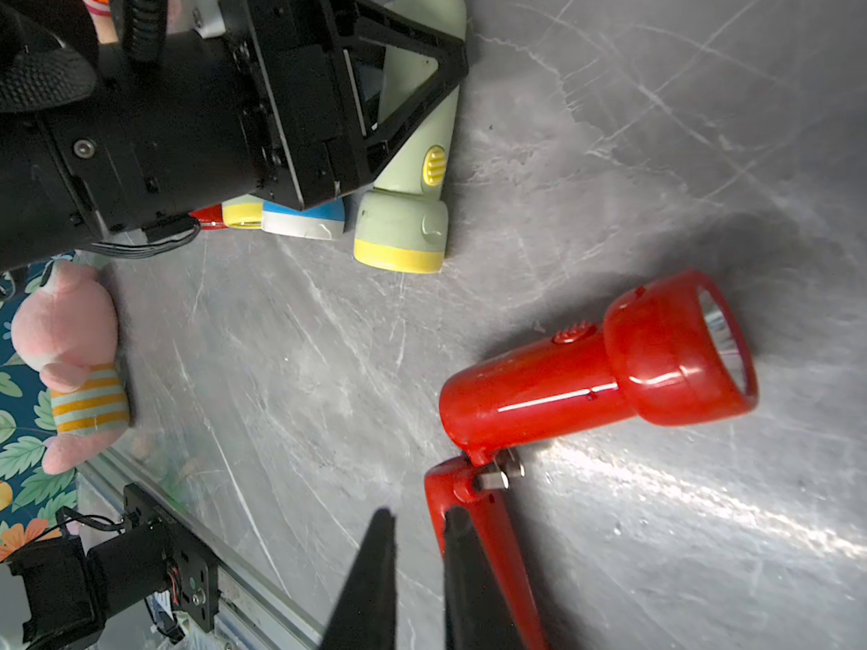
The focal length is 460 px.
**camera to the red flashlight seen at <582, 382> distance pls
Round it. Spell it out.**
seventeen centimetres

**Figure out whether the red flashlight seen at <582, 382> lies left or right of the hand.**
right

